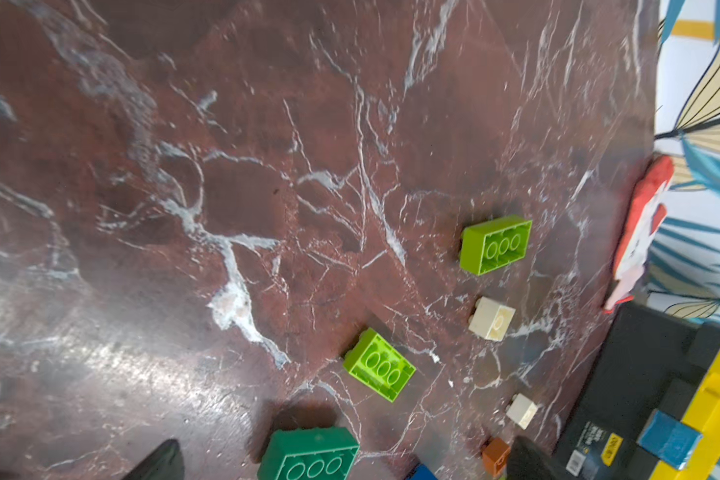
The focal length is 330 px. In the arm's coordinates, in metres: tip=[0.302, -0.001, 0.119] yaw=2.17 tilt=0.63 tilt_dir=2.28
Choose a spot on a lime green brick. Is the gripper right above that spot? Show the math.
Lime green brick: at (377, 365)
Where the gripper would land: (229, 300)
Offset right in the picture ≈ 0.093 m
Offset up in the picture ≈ -0.073 m
Picture right, in the arm's axes = (cos(yaw), sin(yaw)) = (cos(2.17), sin(2.17)) = (-0.564, 0.826)
Picture up, in the arm's axes = (-sin(yaw), cos(yaw)) = (-0.826, -0.564)
Move = offset right × picture right + offset up × picture up = 0.093 × (-0.564, 0.826) + (-0.073) × (-0.826, -0.564) = (0.008, 0.118) m
Goal = tip + move = (0.302, -0.001) + (0.008, 0.118) = (0.310, 0.117) m
Distance to move = √(0.008² + 0.118²) = 0.118 m
Lined up (within 0.02 m)? 0.118 ≥ 0.02, so no
